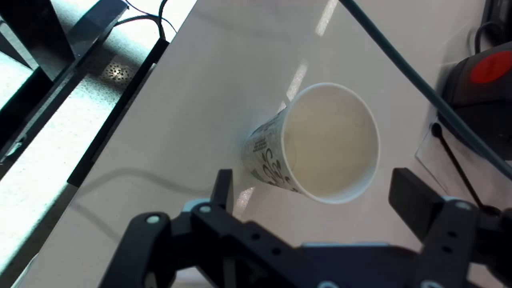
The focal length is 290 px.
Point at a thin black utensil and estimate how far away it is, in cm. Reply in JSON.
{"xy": [456, 162], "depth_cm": 43.6}
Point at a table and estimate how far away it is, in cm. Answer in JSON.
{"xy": [191, 120], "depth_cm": 28.9}
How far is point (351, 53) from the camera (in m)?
0.380
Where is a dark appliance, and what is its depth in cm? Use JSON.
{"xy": [479, 98], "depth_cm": 37.5}
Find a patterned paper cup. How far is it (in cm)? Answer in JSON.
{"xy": [320, 142], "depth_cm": 27.5}
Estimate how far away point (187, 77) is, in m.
0.292
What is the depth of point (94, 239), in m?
0.246
